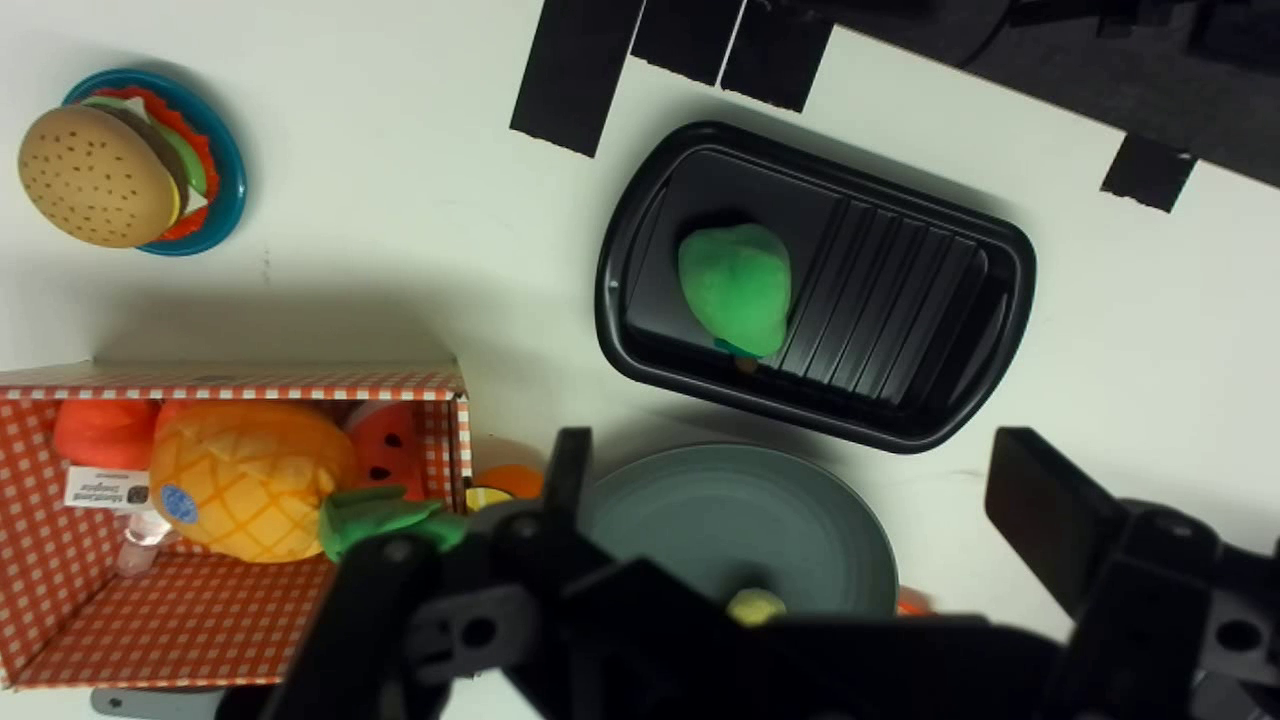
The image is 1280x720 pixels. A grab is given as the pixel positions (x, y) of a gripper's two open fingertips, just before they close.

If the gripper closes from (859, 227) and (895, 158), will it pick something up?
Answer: Yes

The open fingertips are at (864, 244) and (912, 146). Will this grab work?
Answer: Yes

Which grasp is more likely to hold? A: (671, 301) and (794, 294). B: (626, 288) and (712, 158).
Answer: A

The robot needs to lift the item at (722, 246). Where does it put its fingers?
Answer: [[668, 294], [797, 291]]

